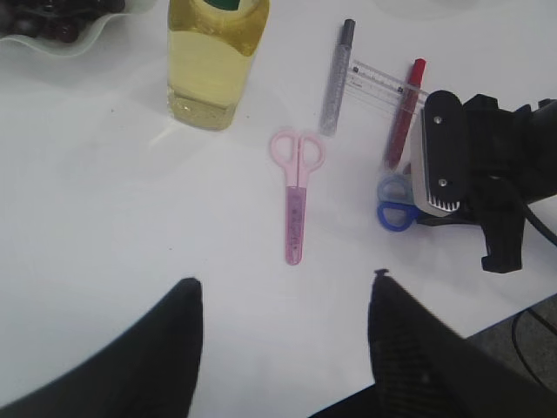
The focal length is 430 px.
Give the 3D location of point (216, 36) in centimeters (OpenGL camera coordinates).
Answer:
(-3.7, 9.4, -25.4)

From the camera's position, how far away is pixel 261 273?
359 millimetres

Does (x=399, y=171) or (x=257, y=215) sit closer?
(x=257, y=215)

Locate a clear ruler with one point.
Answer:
(376, 80)

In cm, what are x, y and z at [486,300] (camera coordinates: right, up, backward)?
(19.6, -10.0, -40.8)

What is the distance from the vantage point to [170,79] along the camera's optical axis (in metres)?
0.324

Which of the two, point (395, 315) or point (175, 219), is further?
point (175, 219)

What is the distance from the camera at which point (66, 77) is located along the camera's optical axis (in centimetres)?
36.0

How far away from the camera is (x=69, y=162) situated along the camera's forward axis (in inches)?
13.48

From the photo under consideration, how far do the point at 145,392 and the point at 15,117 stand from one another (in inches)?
13.30

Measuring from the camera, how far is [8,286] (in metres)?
0.309

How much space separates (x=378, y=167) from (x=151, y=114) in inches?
8.47

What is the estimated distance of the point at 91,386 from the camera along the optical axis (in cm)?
7.0

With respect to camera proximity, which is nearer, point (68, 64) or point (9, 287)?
point (9, 287)

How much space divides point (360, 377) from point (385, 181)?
177mm

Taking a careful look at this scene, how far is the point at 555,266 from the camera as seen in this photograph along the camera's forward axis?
1.443ft

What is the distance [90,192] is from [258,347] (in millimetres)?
180

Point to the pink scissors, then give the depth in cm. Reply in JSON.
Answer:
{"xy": [296, 196], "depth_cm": 38.3}

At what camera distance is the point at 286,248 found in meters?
0.370
